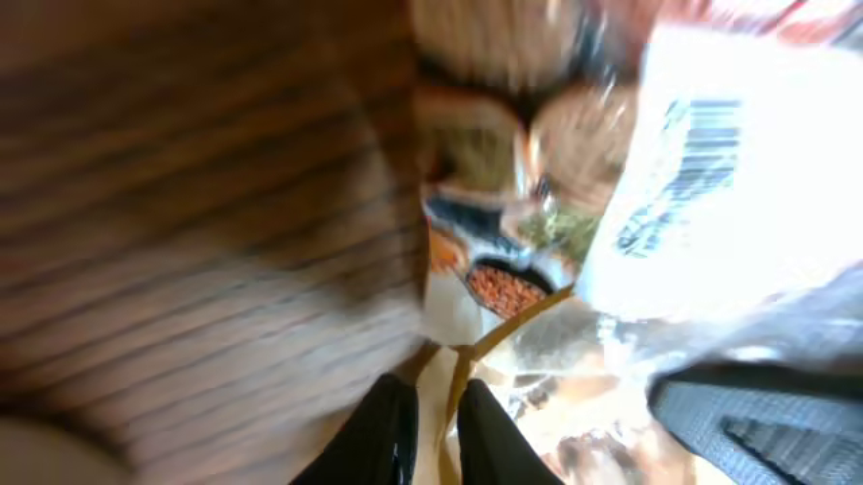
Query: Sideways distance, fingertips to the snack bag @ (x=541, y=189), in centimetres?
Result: right by 2.2 cm
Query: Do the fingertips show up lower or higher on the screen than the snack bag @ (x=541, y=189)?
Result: lower
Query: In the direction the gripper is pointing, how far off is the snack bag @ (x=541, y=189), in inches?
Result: 0.3 in
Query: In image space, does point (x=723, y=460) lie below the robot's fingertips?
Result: yes
